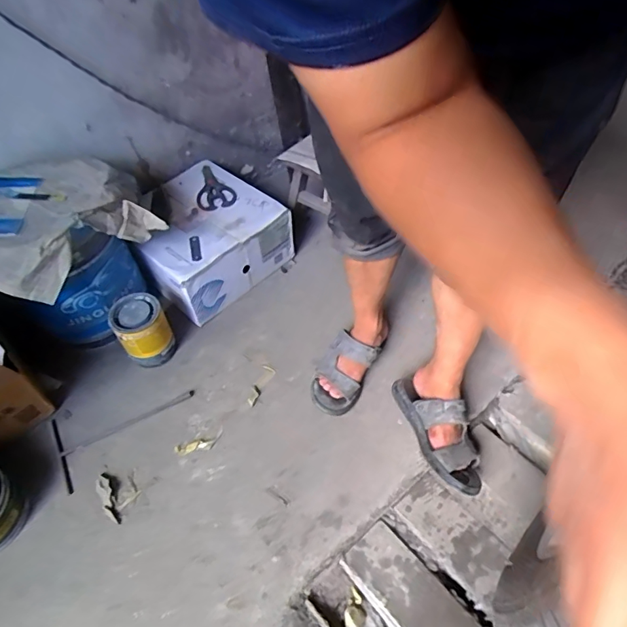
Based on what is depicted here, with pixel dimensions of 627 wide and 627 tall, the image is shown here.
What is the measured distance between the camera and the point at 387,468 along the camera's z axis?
0.90 m

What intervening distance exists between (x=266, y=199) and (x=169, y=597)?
2.824 ft

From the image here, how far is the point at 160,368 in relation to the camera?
1059 mm

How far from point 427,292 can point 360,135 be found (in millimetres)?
889

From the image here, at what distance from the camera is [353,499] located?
0.87 metres

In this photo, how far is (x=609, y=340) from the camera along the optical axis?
203mm

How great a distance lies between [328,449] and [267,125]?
99.6cm

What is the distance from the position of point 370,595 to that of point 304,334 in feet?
1.82

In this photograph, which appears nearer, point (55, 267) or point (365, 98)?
point (365, 98)

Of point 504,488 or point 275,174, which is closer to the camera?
point 504,488

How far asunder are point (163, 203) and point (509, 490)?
1.02 meters

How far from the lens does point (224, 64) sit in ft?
3.71

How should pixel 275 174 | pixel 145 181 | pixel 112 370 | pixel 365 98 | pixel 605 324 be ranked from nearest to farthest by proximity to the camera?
pixel 605 324 < pixel 365 98 < pixel 112 370 < pixel 145 181 < pixel 275 174

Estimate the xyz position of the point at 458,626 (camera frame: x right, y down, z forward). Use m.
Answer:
(0.226, 0.489, 0.725)

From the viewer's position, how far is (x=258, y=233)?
1114mm

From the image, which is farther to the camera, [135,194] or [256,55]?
[256,55]

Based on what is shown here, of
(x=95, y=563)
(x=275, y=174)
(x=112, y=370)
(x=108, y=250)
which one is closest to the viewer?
(x=95, y=563)

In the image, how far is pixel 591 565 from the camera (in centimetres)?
18.3

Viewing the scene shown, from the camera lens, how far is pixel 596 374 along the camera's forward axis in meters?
0.20

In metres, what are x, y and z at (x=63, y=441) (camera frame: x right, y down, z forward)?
(-0.515, 0.264, 0.958)

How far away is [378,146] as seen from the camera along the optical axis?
279 millimetres

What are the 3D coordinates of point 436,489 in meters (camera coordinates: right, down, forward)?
(0.230, 0.330, 0.871)

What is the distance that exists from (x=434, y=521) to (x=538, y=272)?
736 mm
